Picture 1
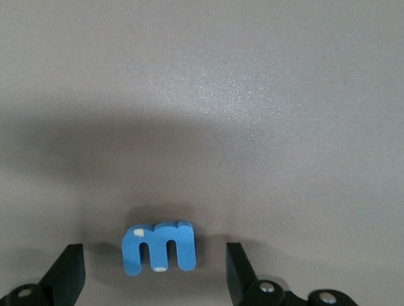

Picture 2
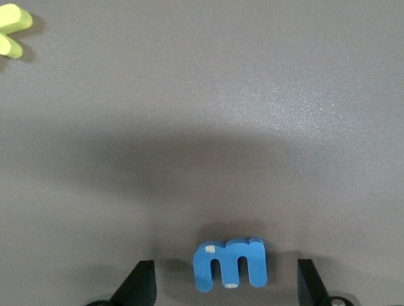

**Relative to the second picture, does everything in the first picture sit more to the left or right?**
left

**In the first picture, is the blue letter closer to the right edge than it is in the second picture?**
no

